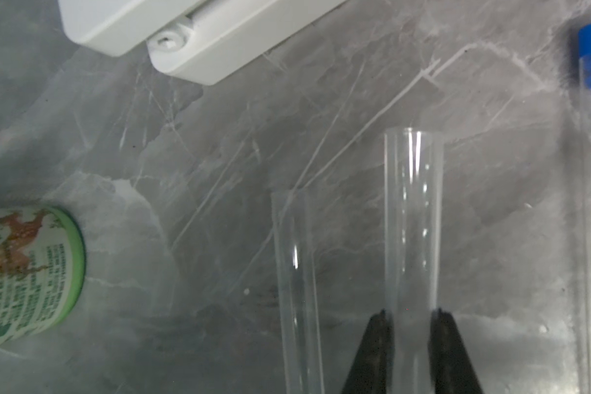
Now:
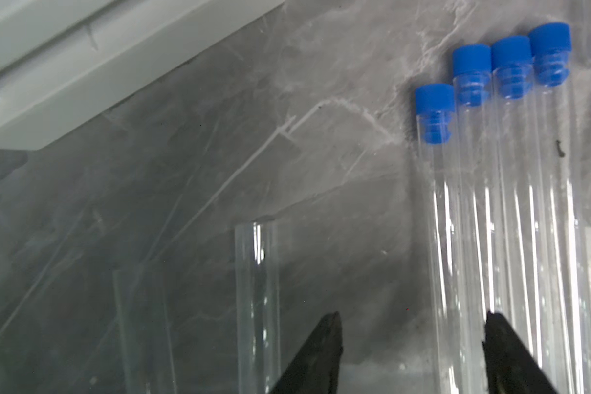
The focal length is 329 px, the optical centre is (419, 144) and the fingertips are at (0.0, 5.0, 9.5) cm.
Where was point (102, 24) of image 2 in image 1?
out of view
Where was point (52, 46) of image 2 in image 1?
out of view
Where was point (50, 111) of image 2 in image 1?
[228, 46]
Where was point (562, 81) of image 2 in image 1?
out of view
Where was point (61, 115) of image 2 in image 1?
[234, 51]
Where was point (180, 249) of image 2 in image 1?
[324, 182]
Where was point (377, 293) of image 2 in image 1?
[518, 248]
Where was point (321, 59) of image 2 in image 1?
[470, 2]
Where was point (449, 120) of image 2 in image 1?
out of view
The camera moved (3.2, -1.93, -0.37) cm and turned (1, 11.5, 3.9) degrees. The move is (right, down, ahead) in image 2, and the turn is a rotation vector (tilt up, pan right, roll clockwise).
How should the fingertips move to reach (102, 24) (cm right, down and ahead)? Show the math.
Match in image 1: out of view, so can't triangulate
Estimated depth ≈ 12.0 cm
Right of the camera ≈ -11.6 cm
Down from the camera ≈ -4.1 cm
From the fingertips = (right, down, depth) - fingertips = (-11.6, -4.1, 12.0) - (0.0, 5.0, 9.5) = (-11.6, -9.1, 2.5) cm
Is that point where the fingertips would close? no
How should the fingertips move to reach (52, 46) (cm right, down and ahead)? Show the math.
Match in image 1: out of view, so can't triangulate
Estimated depth ≈ 11.9 cm
Right of the camera = (x - centre x) · depth / focal length = (52 - 419) · 11.9 / 329 = -13.3 cm
Down from the camera = (y - centre y) · depth / focal length = (46 - 144) · 11.9 / 329 = -3.5 cm
From the fingertips = (right, down, depth) - fingertips = (-13.3, -3.5, 11.9) - (0.0, 5.0, 9.5) = (-13.3, -8.5, 2.4) cm
Is that point where the fingertips would close? no
